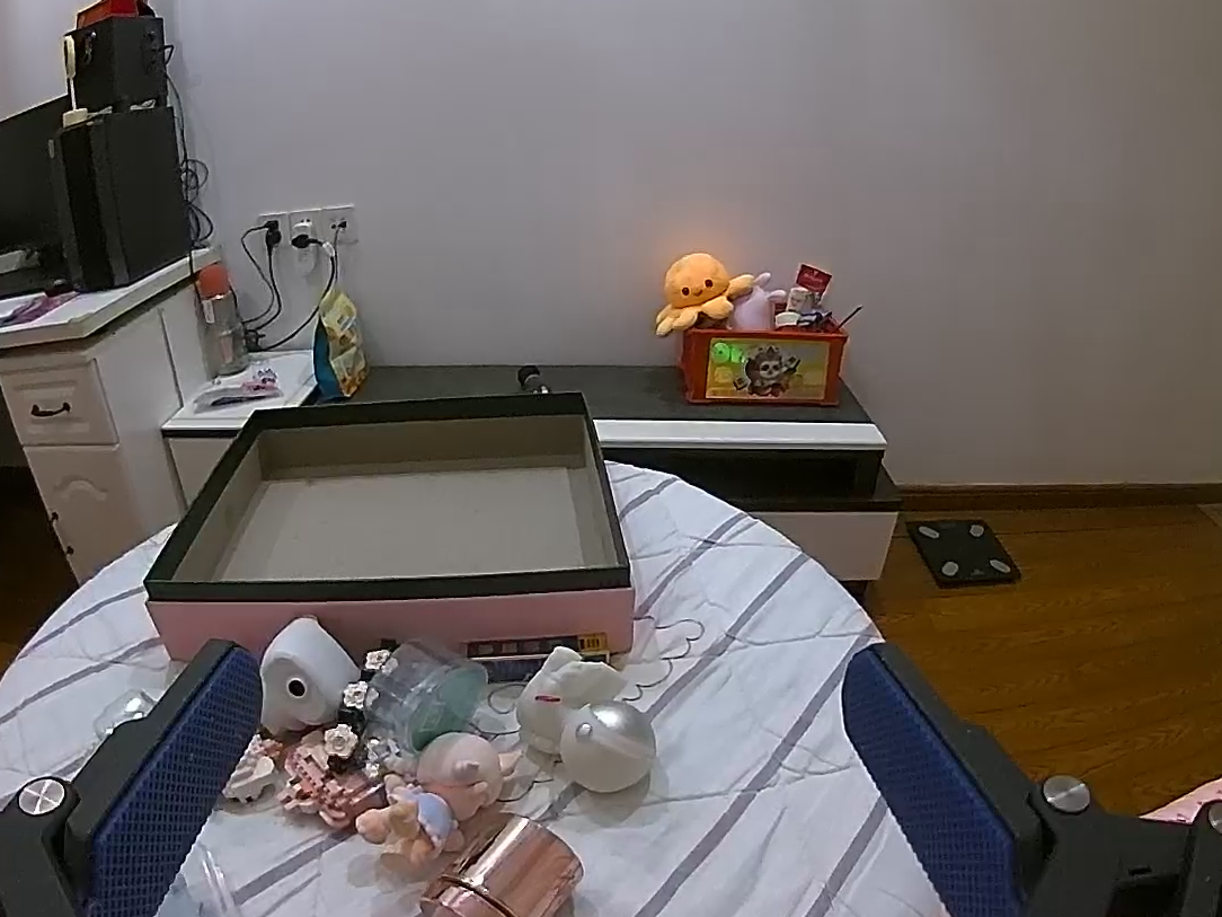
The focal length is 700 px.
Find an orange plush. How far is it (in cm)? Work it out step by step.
Position in the image: (696, 287)
Edges: (665, 297), (752, 275)
Size in pixels = √((752 - 665)² + (297 - 275)²) = 90 px
Actual size ≈ 18.5 cm
Distance = focal length · actual size / size in pixels = 700 · 18.5 / 90 = 143.9 cm
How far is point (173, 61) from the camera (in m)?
1.296
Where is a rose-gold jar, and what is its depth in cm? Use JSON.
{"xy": [507, 888], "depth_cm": 22.5}
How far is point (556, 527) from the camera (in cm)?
49.3
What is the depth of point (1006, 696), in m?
1.125
